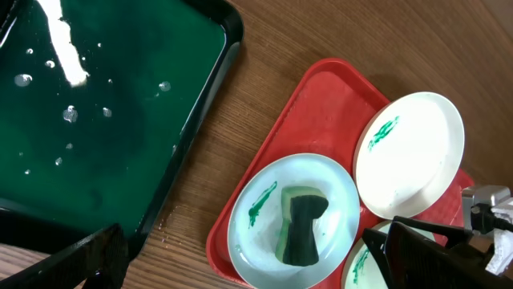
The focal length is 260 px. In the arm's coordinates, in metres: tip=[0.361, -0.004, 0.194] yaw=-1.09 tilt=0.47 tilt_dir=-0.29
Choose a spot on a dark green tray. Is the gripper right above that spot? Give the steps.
Dark green tray: at (91, 184)
Going straight down, the gripper lands at: (193, 152)
Error right in the image: about -0.102 m
Error up in the image: about -0.028 m
Image right, in the arm's axes = (cos(yaw), sin(yaw)) = (cos(-1.09), sin(-1.09)) = (0.462, -0.887)
Image up, in the arm's axes = (-sin(yaw), cos(yaw)) = (0.887, 0.462)
Move = error right * image right + error up * image up = -0.102 * (0.462, -0.887) + (-0.028) * (0.887, 0.462) = (-0.072, 0.078) m
Target = tip + move = (0.361, -0.004) + (-0.072, 0.078) = (0.289, 0.074) m
Distance to move = sqrt((-0.072)^2 + 0.078^2) = 0.106 m
Lined up (within 0.02 m)? 0.106 >= 0.02, so no
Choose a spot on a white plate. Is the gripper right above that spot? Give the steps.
White plate: at (310, 169)
Going straight down, the gripper lands at: (193, 152)
Error right in the image: about 0.146 m
Error up in the image: about -0.028 m
Image right, in the arm's axes = (cos(yaw), sin(yaw)) = (cos(-1.09), sin(-1.09)) = (0.462, -0.887)
Image up, in the arm's axes = (-sin(yaw), cos(yaw)) = (0.887, 0.462)
Move = error right * image right + error up * image up = 0.146 * (0.462, -0.887) + (-0.028) * (0.887, 0.462) = (0.043, -0.142) m
Target = tip + move = (0.361, -0.004) + (0.043, -0.142) = (0.404, -0.146) m
Distance to move = sqrt(0.043^2 + (-0.142)^2) = 0.148 m
Lined up (within 0.02 m)? 0.148 >= 0.02, so no
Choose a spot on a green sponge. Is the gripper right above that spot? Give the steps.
Green sponge: at (303, 200)
Going straight down, the gripper lands at: (193, 152)
Error right in the image: about 0.120 m
Error up in the image: about -0.056 m
Image right, in the arm's axes = (cos(yaw), sin(yaw)) = (cos(-1.09), sin(-1.09)) = (0.462, -0.887)
Image up, in the arm's axes = (-sin(yaw), cos(yaw)) = (0.887, 0.462)
Move = error right * image right + error up * image up = 0.120 * (0.462, -0.887) + (-0.056) * (0.887, 0.462) = (0.006, -0.132) m
Target = tip + move = (0.361, -0.004) + (0.006, -0.132) = (0.367, -0.136) m
Distance to move = sqrt(0.006^2 + (-0.132)^2) = 0.132 m
Lined up (within 0.02 m)? 0.132 >= 0.02, so no
